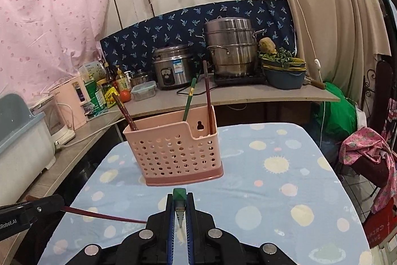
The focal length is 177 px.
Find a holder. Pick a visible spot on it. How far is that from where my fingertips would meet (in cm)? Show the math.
Where the fingertips would meet: pixel (181, 205), depth ≈ 12.9 cm
Holder: pixel (173, 153), depth ≈ 35.3 cm
Ahead = object depth - fingertip depth = 35.3 - 12.9 = 22.4 cm
Right of the fingertips ≈ -1.4 cm
Down from the fingertips ≈ -4.3 cm
Distance = √(ahead² + right² + down²) = √(22.4² + (-1.4)² + (-4.3)²) = 22.9 cm
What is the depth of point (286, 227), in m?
0.240
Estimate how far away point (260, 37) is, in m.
0.864
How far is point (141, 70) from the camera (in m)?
1.140
